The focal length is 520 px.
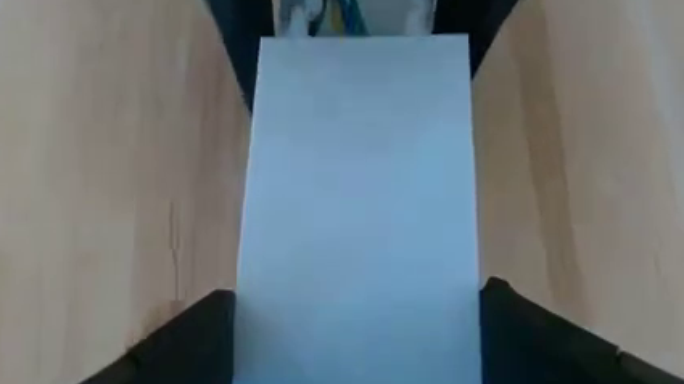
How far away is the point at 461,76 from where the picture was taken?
4.64 inches

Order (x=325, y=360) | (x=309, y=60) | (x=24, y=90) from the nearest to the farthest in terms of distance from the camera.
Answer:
(x=325, y=360), (x=309, y=60), (x=24, y=90)

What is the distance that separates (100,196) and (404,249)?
0.388 feet

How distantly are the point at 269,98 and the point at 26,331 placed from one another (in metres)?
0.111

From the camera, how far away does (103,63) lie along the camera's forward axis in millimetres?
194

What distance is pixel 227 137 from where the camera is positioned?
18.2 cm

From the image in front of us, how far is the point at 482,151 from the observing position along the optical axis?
181mm

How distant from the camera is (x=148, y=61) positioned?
0.194m

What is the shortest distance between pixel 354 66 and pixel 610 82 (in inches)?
4.60

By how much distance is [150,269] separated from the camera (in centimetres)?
16.3

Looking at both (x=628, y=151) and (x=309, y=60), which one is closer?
(x=309, y=60)

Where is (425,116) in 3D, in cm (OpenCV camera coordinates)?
(1.8, -1.6, 11.4)

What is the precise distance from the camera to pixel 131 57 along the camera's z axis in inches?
7.68

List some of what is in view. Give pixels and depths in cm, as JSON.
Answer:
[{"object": "lid", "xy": [353, 262], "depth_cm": 10.1}]

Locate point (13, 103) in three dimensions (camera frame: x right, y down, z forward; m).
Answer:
(-0.121, -0.033, 0.187)

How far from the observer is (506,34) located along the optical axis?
20.0 cm

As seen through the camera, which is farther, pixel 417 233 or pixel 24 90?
pixel 24 90

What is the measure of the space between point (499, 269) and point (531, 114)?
2.26 inches
